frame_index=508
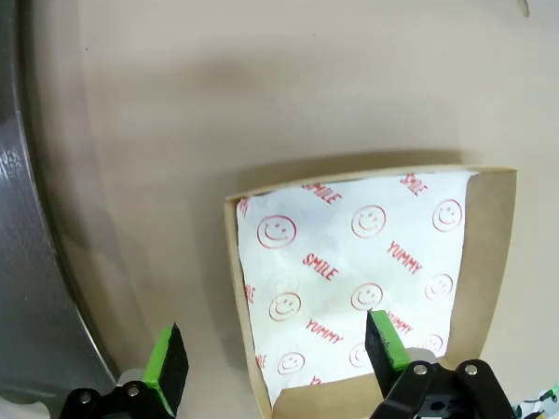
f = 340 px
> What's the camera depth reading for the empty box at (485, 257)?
About 158 mm
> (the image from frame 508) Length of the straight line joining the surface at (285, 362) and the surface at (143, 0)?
About 202 mm
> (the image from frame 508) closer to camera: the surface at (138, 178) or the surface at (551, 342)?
The surface at (138, 178)
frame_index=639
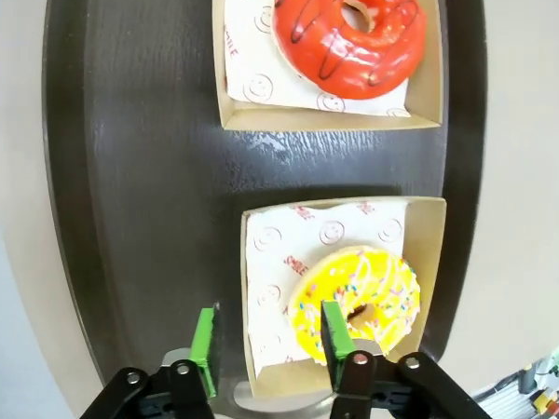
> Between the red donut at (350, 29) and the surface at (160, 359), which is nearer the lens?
The red donut at (350, 29)
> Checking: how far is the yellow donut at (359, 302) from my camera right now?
About 217 mm
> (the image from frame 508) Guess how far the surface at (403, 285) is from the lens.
About 171 mm
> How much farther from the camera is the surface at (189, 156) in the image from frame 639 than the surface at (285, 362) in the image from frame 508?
28 mm
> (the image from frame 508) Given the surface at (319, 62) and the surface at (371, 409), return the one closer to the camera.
The surface at (319, 62)
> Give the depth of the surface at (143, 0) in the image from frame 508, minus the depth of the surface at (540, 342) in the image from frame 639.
-238 mm
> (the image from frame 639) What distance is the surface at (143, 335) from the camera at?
About 233 mm
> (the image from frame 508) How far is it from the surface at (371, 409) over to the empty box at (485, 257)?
About 115 mm
